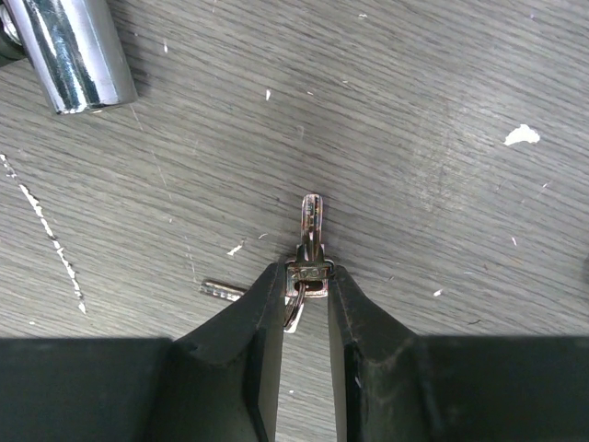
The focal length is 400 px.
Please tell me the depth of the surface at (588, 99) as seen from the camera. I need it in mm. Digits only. 119
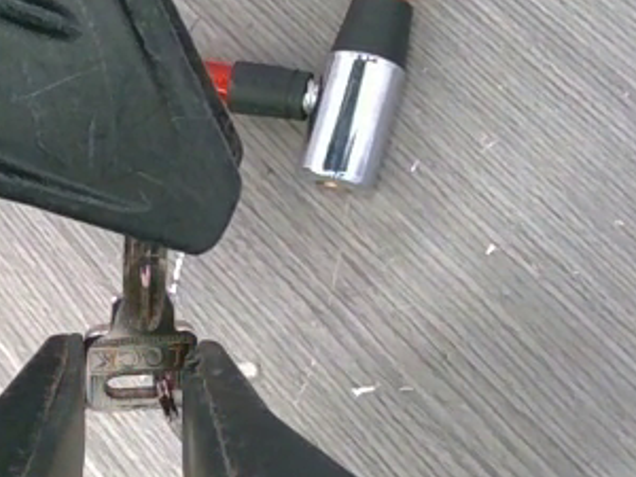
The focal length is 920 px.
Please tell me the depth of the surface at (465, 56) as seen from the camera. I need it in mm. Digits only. 303
